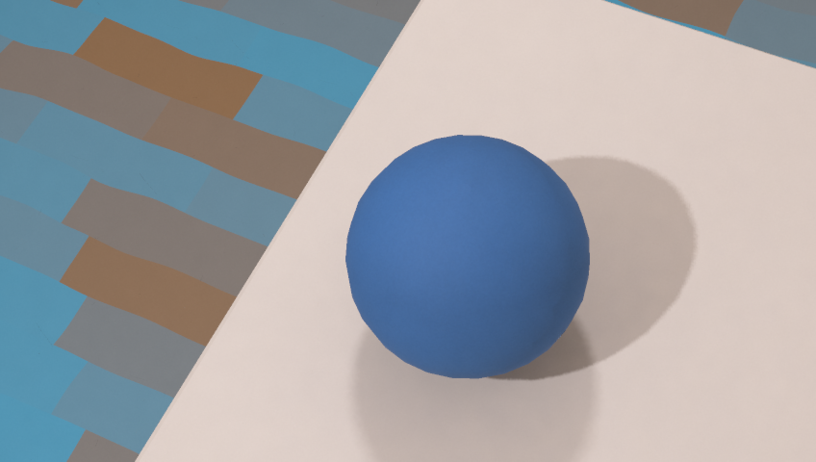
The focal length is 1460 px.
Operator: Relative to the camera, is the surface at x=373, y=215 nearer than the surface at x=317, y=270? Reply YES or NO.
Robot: YES
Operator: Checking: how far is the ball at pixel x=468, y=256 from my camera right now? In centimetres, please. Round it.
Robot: ~37cm
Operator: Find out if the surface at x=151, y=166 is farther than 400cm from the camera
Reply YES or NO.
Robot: NO
